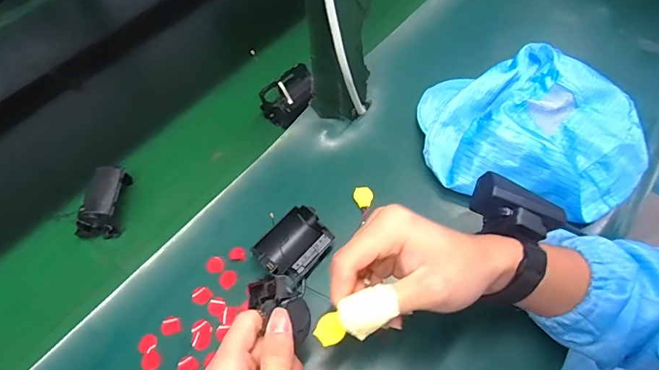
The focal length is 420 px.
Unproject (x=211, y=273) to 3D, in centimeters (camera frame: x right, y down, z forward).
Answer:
(-11.6, 8.6, 40.8)

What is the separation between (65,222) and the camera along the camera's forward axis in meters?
0.439

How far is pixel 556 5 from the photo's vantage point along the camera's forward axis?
628 millimetres

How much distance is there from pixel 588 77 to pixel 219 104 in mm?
432

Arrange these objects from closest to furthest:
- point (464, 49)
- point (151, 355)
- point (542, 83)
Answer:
point (151, 355), point (542, 83), point (464, 49)

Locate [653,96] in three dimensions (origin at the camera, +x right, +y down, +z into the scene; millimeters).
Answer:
(405, -111, 526)

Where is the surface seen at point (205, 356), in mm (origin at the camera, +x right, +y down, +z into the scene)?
(-109, 151, 367)

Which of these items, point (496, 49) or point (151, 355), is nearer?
point (151, 355)

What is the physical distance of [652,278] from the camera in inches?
13.35

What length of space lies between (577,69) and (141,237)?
0.505 meters

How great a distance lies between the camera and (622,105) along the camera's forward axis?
45.5 centimetres

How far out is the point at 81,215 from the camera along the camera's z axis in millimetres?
412

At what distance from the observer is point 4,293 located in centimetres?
41.3

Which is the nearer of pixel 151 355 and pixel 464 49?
pixel 151 355

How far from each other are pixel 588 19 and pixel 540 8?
7.0 cm

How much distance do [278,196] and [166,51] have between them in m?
0.383

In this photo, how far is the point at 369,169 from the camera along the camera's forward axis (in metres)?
0.470

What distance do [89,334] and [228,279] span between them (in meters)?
0.126

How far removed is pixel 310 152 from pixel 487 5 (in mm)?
373

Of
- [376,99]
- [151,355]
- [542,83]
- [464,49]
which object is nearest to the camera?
[151,355]

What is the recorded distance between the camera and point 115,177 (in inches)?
17.28

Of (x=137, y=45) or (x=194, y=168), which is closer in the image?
(x=194, y=168)

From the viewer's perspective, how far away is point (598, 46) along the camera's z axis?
589 mm
